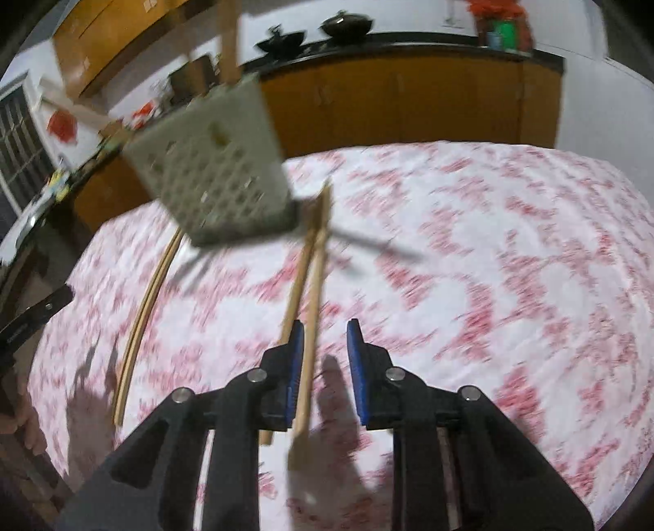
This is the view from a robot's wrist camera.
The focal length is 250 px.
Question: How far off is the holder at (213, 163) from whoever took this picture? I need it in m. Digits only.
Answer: 0.179

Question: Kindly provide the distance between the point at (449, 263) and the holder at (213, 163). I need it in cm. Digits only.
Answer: 20.3

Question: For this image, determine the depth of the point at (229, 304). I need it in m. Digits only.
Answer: 0.194

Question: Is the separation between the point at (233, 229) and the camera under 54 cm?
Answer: yep

